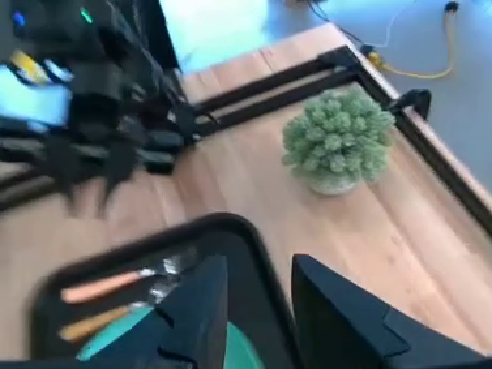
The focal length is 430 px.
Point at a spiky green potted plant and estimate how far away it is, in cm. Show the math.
Pixel: (336, 138)
Endpoints: (305, 179), (375, 103)
Apparent span = sqrt((375 - 305)^2 + (179 - 103)^2) = 103 px
True span ≈ 13.6 cm
Depth = focal length * true span / apparent span = 430 * 13.6 / 103 = 56.8 cm
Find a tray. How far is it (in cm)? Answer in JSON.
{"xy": [219, 232], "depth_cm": 63.9}
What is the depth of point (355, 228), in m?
0.61
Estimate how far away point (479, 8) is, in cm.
211.0
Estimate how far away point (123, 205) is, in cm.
70.9
